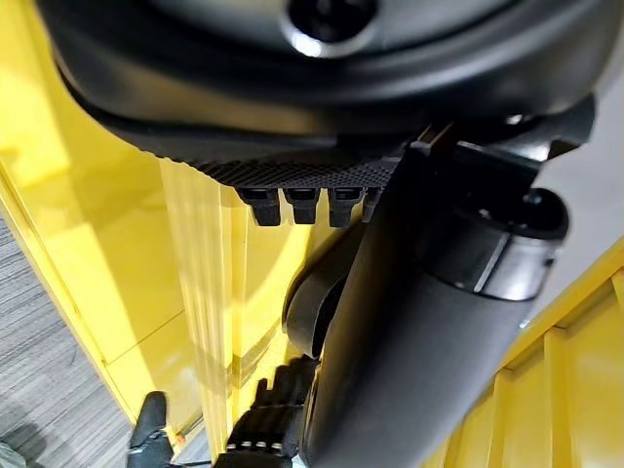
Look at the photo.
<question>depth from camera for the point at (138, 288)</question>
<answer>The depth is 59.8 cm.</answer>
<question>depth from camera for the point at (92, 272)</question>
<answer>The depth is 51.4 cm.</answer>
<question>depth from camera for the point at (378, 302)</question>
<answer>The depth is 6.1 cm.</answer>
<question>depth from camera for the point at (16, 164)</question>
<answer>The depth is 39.0 cm.</answer>
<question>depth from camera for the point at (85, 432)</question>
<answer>The depth is 83.6 cm.</answer>
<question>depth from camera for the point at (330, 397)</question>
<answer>The depth is 8.0 cm.</answer>
